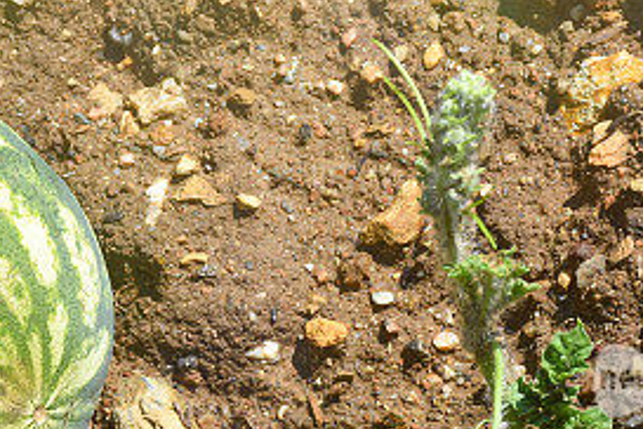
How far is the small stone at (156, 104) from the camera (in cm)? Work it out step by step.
Edge pixels: (131, 110), (182, 90)
True span ≈ 13.3 cm
Span in the image = sqrt((182 - 131)^2 + (110 - 90)^2) = 55 px
Focal length ≈ 1420 px
Distance from the camera = focal length * true span / span in the image = 1420 * 13.3 / 55 = 343.4 cm
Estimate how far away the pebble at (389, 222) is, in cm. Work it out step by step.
Edge pixels: (419, 184), (362, 245)
True span ≈ 19.5 cm
Span in the image = sqrt((419 - 362)^2 + (245 - 184)^2) = 83 px
Distance from the camera = focal length * true span / span in the image = 1420 * 19.5 / 83 = 333.6 cm
